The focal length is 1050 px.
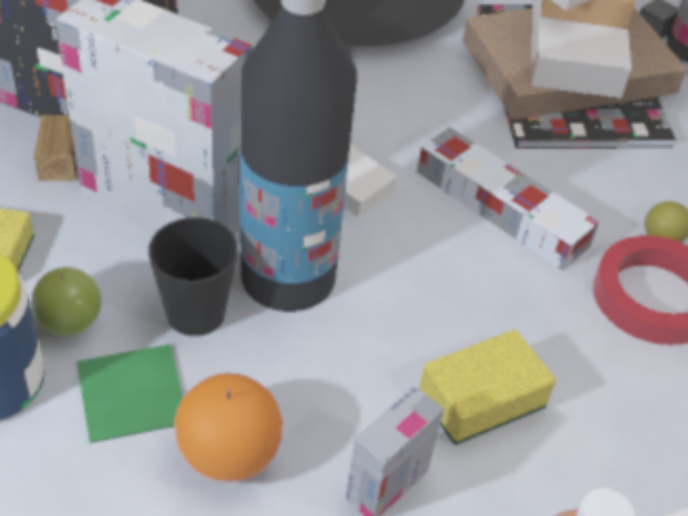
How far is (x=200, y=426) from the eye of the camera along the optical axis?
76.9 centimetres

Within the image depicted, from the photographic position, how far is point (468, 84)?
1169 millimetres

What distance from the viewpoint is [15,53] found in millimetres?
1029

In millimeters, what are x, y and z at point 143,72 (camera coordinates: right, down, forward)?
(-164, -152, 850)

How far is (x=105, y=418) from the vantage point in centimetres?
84.1

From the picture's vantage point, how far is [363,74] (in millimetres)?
1169

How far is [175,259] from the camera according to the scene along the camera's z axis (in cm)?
90.5

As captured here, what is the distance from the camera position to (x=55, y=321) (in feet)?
2.831

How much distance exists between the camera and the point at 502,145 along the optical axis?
1105mm

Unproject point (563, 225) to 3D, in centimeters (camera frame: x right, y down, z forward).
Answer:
(19.9, -3.0, 98.1)

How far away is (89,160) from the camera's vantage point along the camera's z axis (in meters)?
0.971
